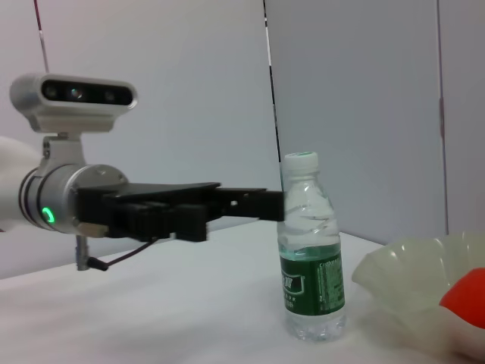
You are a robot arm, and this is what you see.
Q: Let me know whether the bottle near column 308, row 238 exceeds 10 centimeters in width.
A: No
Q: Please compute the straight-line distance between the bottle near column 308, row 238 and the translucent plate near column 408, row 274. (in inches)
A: 6.0 inches
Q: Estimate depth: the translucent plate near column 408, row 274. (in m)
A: 0.502 meters
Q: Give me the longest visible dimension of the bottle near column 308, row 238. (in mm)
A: 178 millimeters
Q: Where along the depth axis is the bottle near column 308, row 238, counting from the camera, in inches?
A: 16.4 inches
